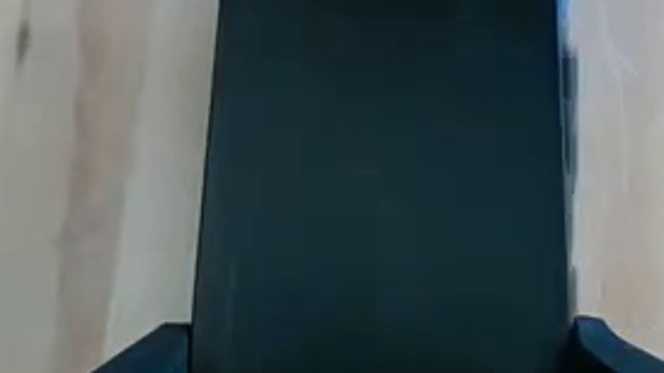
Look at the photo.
Is point (30, 306) at less than 80 millimeters from the camera? Reply YES or NO.

NO.

Quick one: depth of the flat black cover strip @ (379, 102) in millimetres? Just the number.

99

Please estimate how far point (481, 199) lies from the flat black cover strip @ (379, 102). Use millimetres. Just the number.

17

Camera-to-point (236, 308) range in millimetres? Just the number.

92

Find the real distance, not the image one, between point (236, 308) and point (371, 39). Use millimetres. Just the number.

38

I want to know how far point (376, 13) is from point (338, 56). Use millimetres. Just the number.

8

